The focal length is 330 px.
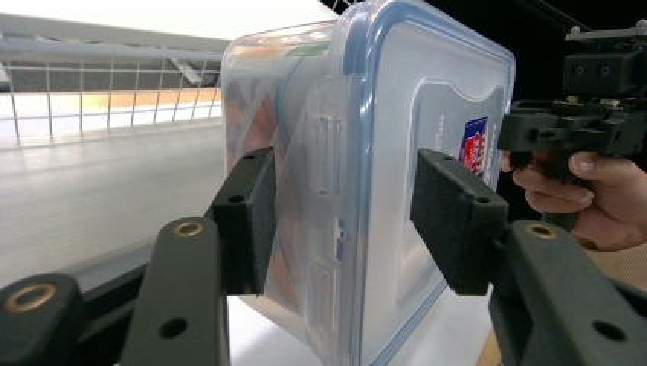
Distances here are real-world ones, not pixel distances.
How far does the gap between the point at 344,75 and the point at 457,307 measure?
0.44 meters

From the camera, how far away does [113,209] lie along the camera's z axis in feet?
1.01

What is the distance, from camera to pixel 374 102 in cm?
9.7

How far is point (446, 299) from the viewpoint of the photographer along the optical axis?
0.45 meters

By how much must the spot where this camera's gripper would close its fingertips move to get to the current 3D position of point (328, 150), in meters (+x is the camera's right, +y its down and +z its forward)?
(-0.003, -0.006, -0.006)

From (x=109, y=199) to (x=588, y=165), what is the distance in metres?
0.39

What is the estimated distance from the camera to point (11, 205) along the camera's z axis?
0.27 metres

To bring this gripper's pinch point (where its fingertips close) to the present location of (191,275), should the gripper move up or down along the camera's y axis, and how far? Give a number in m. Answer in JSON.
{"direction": "down", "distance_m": 0.022}

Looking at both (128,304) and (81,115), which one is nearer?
(128,304)

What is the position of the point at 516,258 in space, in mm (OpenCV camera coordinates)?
(41, 16, 70)

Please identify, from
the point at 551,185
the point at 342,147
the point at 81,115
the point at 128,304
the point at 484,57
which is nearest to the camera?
the point at 128,304

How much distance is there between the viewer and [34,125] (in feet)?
1.08

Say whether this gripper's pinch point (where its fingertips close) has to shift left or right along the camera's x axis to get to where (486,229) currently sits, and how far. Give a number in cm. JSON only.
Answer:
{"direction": "right", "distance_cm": 3.5}

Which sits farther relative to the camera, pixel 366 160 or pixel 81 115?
pixel 81 115

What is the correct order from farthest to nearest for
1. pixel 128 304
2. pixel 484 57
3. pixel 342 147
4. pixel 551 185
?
pixel 551 185 → pixel 484 57 → pixel 342 147 → pixel 128 304

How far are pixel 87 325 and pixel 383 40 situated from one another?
0.10m

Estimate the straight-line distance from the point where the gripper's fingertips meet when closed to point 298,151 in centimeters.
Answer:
1.7

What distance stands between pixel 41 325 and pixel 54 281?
0.01 metres

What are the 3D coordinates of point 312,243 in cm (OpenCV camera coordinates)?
(-0.4, 2.2, 12.1)

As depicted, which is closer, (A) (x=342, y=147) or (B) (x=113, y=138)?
(A) (x=342, y=147)

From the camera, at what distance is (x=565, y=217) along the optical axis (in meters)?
0.27

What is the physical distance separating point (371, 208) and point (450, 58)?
0.328 ft

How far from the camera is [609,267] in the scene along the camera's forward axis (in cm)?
28.0

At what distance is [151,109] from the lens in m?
0.42

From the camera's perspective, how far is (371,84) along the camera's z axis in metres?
0.10

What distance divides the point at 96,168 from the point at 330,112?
32.3 cm

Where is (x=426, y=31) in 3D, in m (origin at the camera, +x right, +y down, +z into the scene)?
(0.039, -0.058, 0.126)
